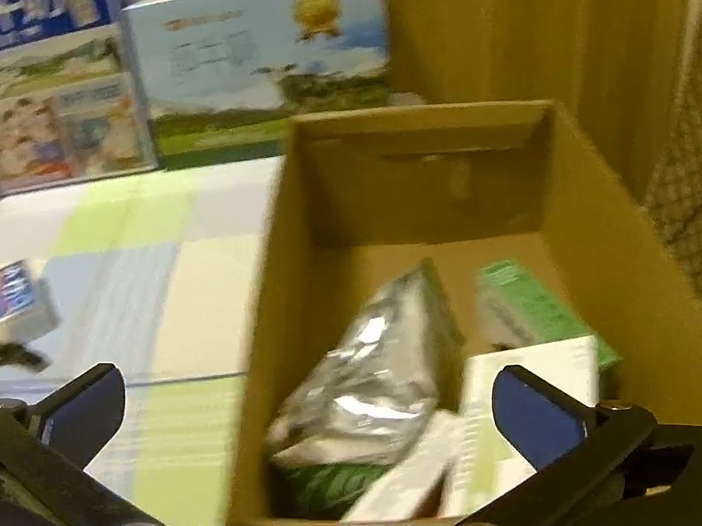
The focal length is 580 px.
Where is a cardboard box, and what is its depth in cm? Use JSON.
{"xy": [234, 57], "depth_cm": 59.7}
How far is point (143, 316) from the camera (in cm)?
47.2
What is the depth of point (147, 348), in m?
0.440
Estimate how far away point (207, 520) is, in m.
0.314
